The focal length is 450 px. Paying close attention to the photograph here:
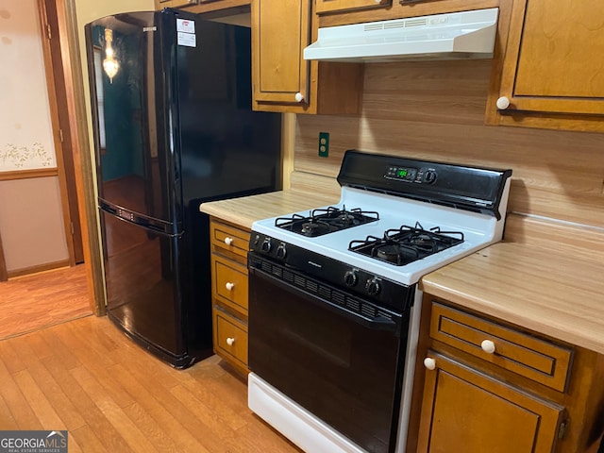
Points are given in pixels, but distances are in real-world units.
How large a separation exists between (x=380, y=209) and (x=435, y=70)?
61 centimetres

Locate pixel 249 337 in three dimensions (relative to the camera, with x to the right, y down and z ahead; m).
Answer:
(-0.23, 0.48, 1.94)

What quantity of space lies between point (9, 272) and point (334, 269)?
10.2ft

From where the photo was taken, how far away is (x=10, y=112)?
327cm

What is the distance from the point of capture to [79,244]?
12.5 feet

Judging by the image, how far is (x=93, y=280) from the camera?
2893 millimetres

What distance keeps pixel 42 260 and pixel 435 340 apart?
336cm

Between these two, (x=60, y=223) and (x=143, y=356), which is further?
(x=60, y=223)

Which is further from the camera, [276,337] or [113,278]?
[113,278]

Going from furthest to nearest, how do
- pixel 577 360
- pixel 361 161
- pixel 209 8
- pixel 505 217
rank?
pixel 209 8 > pixel 361 161 > pixel 505 217 > pixel 577 360

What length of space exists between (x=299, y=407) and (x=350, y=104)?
1.32 metres

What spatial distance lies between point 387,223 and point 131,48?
1.42 m

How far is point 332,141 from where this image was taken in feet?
7.43

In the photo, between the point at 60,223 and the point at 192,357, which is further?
the point at 60,223

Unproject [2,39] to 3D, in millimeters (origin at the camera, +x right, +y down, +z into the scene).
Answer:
(-2078, -1299, 3133)

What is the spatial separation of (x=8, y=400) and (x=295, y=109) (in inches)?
74.5

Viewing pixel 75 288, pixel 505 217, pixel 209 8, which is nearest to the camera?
pixel 505 217

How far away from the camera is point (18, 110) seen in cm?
331

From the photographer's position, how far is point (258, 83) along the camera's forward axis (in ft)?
7.02

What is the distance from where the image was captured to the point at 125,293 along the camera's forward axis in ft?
8.43

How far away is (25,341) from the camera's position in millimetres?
2619

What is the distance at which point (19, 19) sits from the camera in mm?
3180

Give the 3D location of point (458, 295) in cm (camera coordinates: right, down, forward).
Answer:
(43, 19, 126)
